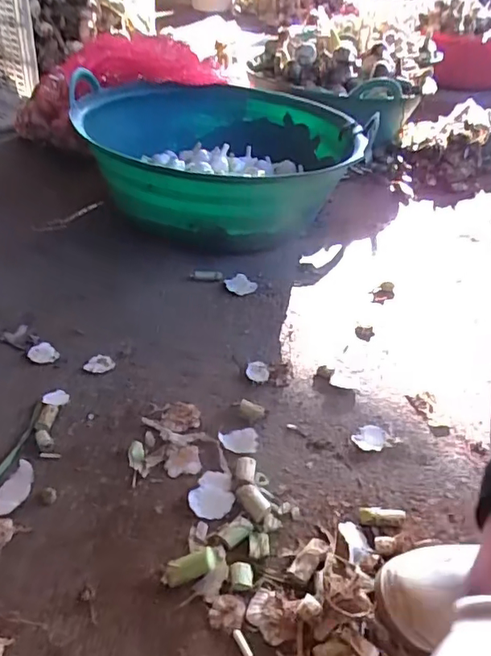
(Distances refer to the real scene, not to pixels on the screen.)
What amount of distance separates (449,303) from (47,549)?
2.354 ft

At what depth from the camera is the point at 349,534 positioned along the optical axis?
49.8 cm

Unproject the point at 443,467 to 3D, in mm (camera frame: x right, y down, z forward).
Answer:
(228, 159, 595)

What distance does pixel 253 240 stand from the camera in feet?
2.945

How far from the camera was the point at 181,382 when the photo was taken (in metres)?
0.656

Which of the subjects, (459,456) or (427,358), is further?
(427,358)

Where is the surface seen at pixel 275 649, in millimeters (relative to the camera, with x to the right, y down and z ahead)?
(24, 260, 420)

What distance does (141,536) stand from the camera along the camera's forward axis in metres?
0.491

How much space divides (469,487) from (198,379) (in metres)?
0.338

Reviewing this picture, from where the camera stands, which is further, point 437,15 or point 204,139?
point 437,15

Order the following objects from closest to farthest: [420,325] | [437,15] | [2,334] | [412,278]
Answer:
1. [2,334]
2. [420,325]
3. [412,278]
4. [437,15]

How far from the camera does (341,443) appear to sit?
607mm

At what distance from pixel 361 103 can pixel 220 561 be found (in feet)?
3.413

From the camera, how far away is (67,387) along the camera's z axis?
62.6 centimetres

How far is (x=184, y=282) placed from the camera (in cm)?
83.7

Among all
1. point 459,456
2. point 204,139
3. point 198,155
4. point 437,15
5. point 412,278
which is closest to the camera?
point 459,456

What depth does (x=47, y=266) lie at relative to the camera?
2.828ft

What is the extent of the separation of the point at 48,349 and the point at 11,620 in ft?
1.106

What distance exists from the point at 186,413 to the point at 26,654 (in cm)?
27.8

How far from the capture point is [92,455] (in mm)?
557

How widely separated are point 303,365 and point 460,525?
0.276 meters

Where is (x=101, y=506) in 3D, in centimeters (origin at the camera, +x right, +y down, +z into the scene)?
(-14.3, 17.6, 51.3)

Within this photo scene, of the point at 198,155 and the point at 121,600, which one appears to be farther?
the point at 198,155
